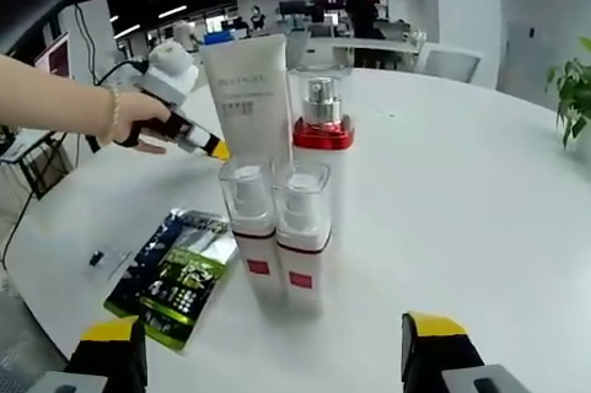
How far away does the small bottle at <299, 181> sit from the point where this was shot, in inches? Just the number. 5.1
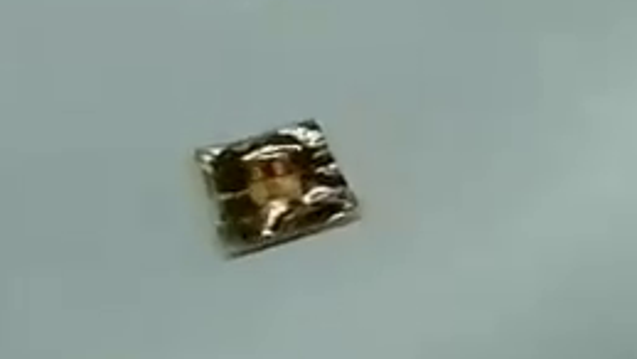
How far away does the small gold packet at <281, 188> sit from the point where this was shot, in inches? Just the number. 9.4
